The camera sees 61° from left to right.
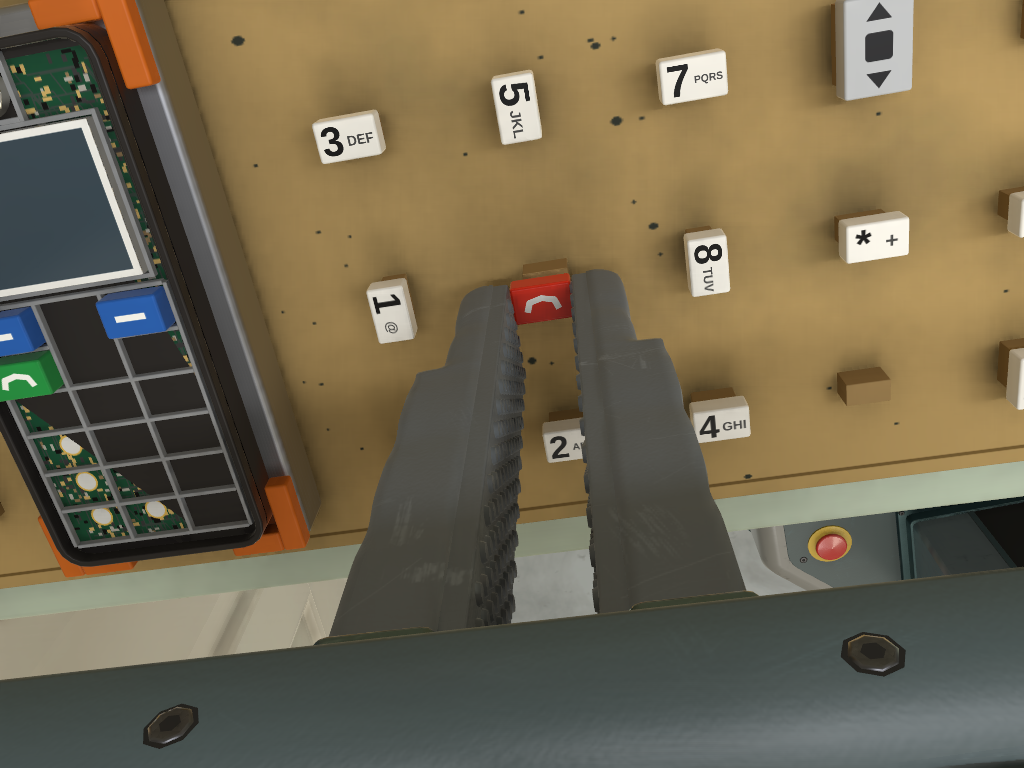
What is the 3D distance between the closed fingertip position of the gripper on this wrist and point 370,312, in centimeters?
4.9

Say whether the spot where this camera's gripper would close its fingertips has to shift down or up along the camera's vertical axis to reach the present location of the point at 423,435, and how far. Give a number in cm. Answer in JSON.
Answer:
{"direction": "down", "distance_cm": 2.2}

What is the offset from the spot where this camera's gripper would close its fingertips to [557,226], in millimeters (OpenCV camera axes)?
(3, -25, 7)

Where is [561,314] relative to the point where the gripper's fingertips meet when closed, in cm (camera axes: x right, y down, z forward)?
(0.3, -0.2, -0.6)

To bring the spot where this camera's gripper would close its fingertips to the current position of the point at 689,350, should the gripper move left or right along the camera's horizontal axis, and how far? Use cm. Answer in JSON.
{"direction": "right", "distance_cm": 3.8}

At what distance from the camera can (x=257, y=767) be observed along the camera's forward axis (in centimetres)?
6.9

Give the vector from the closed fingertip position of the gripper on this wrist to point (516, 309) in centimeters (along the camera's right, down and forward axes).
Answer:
(-0.7, -0.3, -0.6)

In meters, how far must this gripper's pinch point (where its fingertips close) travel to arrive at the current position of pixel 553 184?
0.034

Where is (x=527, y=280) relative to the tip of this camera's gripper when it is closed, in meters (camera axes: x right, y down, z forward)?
(-0.005, -0.010, -0.004)

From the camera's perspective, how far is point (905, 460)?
0.239 m

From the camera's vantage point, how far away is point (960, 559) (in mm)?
869

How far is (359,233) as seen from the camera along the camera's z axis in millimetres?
217

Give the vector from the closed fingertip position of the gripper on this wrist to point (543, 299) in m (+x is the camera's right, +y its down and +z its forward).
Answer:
(-0.001, -0.006, -0.008)

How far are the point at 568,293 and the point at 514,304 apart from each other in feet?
0.041

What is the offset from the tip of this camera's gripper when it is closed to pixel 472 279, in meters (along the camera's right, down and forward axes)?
(-0.018, -0.013, 0.013)

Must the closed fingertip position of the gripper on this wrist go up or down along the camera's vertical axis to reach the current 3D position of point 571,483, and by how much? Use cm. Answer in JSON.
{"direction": "down", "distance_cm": 4.2}

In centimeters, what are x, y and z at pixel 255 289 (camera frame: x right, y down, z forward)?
(-6.6, -2.4, 22.4)

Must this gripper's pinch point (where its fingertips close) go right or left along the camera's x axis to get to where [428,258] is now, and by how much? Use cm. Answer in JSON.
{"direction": "left", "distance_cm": 2.9}
